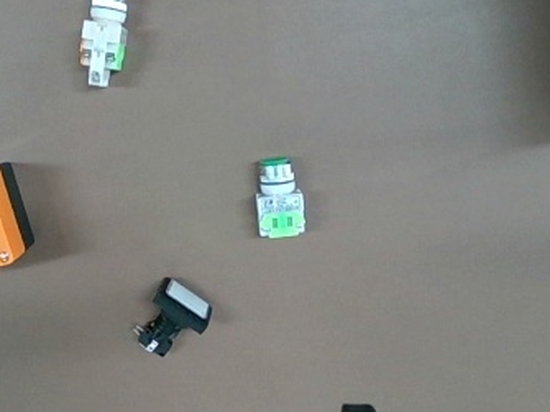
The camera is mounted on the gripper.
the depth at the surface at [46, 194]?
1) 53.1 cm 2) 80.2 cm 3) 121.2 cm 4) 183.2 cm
1) 53.1 cm

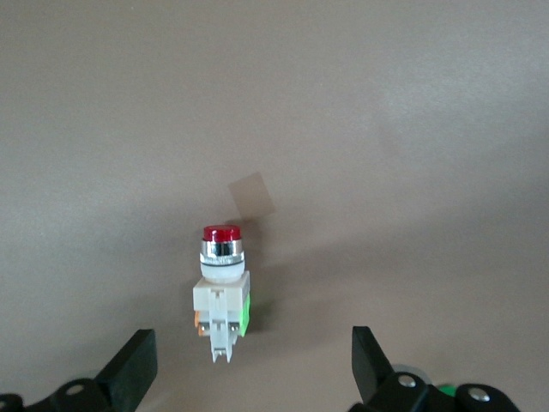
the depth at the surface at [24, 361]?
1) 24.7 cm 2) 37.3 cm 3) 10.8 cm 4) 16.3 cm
1) 24.7 cm

